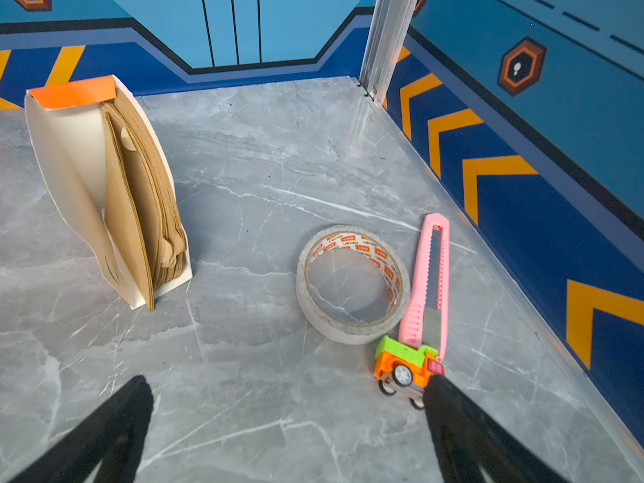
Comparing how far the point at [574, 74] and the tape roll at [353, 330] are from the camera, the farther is the point at [574, 74].
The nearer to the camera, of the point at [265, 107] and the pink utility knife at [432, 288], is the pink utility knife at [432, 288].
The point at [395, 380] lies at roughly 18.8 cm from the camera.
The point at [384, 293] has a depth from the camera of 24.9 cm.
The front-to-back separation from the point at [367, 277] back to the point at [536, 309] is 6.4 cm.
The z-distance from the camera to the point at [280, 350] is 21.1 cm.
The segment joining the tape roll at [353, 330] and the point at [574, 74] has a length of 27.7 cm.
